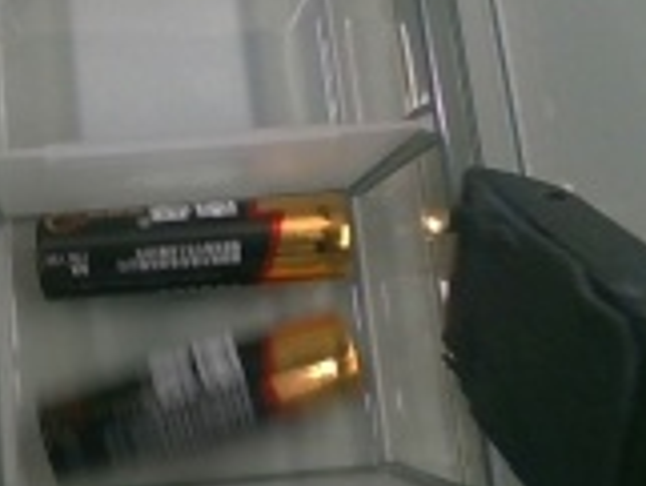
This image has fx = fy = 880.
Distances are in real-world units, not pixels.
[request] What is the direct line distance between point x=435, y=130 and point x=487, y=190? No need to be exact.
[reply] 1 inch
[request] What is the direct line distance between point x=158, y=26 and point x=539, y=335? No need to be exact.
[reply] 4 inches
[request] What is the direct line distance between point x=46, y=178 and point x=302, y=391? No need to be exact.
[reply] 2 inches
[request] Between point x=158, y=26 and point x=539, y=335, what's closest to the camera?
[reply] point x=539, y=335
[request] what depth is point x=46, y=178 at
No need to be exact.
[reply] 4 inches
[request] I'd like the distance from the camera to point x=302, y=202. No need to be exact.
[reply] 6 inches
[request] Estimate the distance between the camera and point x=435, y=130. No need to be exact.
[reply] 5 inches
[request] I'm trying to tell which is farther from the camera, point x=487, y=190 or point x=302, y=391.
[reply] point x=302, y=391
